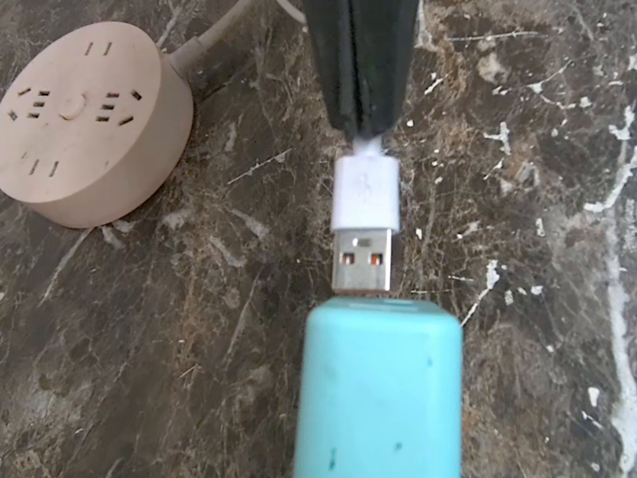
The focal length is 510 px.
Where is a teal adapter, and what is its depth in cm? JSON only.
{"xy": [377, 448], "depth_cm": 7.8}
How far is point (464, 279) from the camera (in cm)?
20.2
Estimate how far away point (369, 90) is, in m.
0.10
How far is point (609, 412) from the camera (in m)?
0.17
